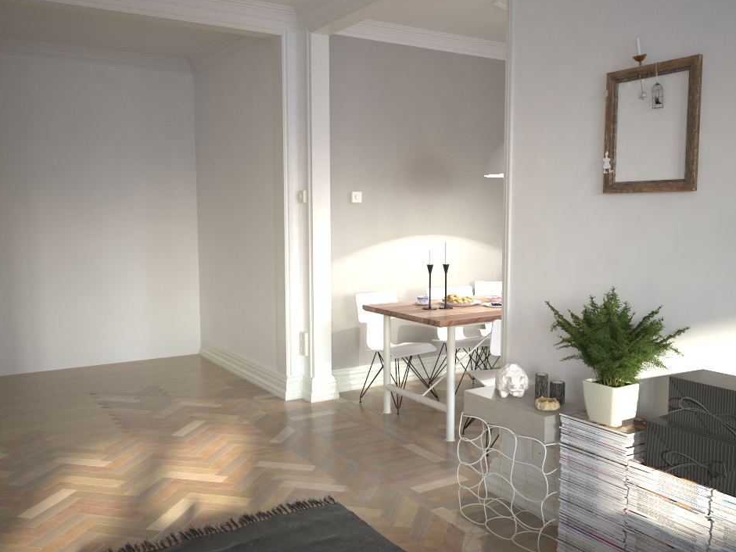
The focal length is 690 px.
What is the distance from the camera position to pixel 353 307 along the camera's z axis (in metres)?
5.36

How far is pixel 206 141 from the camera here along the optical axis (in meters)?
6.33

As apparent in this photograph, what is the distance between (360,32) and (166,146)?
2.31 metres

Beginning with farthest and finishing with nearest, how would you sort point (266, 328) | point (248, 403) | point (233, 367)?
1. point (233, 367)
2. point (266, 328)
3. point (248, 403)

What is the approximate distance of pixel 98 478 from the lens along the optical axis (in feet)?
11.8

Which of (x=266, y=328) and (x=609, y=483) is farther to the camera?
(x=266, y=328)

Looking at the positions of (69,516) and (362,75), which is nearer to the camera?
(69,516)

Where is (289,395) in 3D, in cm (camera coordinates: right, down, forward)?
(-58, 87, 508)

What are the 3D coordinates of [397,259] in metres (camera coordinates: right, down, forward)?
(0.24, -0.13, 5.55)

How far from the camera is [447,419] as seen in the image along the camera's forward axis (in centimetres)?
415

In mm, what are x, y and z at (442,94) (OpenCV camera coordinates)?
(605, -1474, 5659)

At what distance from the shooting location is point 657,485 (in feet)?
7.66

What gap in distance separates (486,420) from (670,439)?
0.86 metres

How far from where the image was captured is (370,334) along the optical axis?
5.08m

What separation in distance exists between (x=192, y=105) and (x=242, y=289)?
78.4 inches

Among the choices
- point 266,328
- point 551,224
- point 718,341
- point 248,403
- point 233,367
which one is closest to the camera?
point 718,341

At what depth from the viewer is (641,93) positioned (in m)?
2.61

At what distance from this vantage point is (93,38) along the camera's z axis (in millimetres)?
5686

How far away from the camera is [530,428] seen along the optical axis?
2.76 metres

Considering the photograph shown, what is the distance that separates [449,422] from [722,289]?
2087mm

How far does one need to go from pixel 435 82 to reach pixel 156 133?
2.63 meters

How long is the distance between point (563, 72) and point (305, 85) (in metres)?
2.39

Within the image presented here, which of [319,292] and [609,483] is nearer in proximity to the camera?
[609,483]
